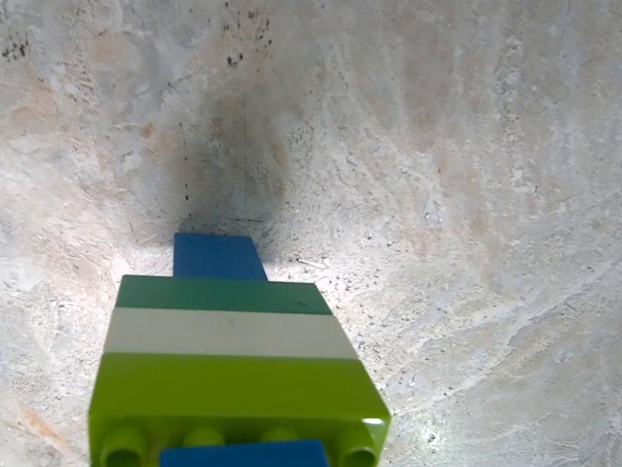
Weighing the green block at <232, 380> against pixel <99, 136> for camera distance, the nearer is the green block at <232, 380>.
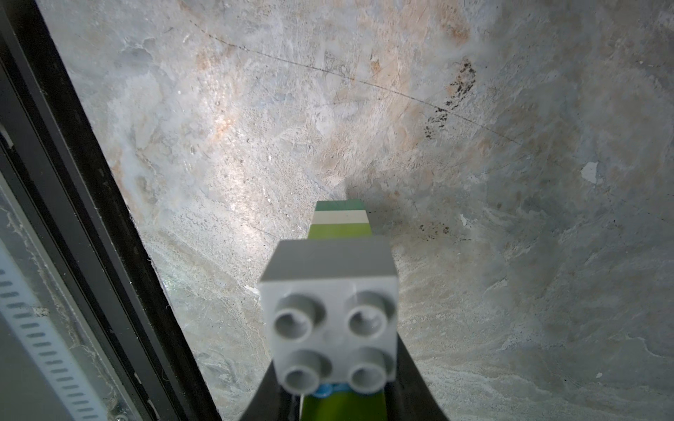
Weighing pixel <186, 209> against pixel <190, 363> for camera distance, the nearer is pixel <186, 209>.
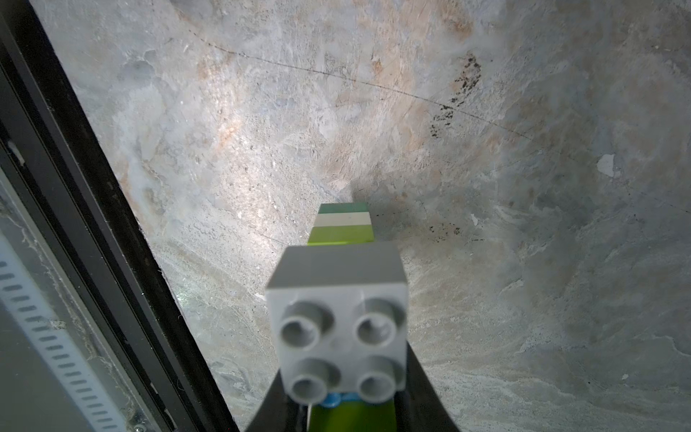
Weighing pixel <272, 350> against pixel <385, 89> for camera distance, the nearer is pixel <385, 89>.
